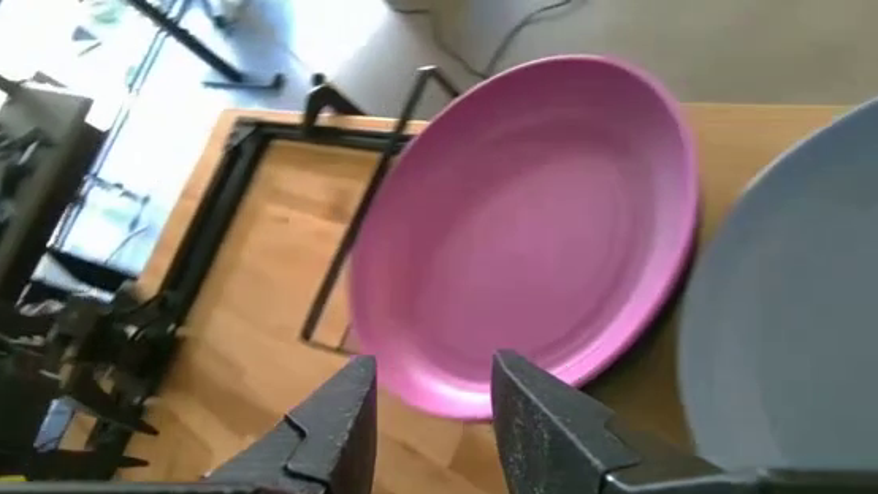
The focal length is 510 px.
**Compute the distance along the gripper's forward axis from the finger tips to the light blue plate seen at 804,317.**
Something like 79 millimetres.

**The distance from the gripper fingertips to the purple plate seen at 526,238 is what?**
I estimate 175 millimetres.

**Which way must you shift to be aligned with the light blue plate seen at 804,317: left or right?**
Right, no doubt.

